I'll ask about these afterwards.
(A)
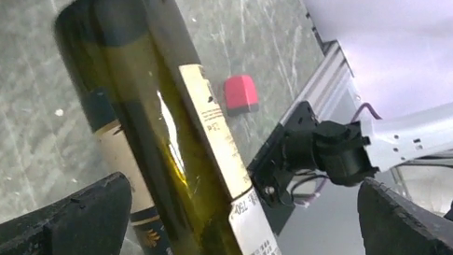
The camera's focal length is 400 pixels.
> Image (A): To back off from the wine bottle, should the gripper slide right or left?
right
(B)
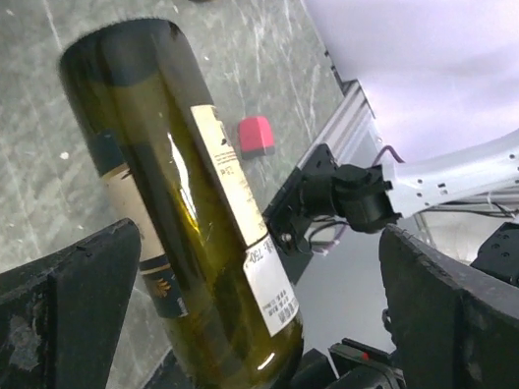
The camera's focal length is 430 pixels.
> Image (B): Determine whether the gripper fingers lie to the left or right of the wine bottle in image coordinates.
right
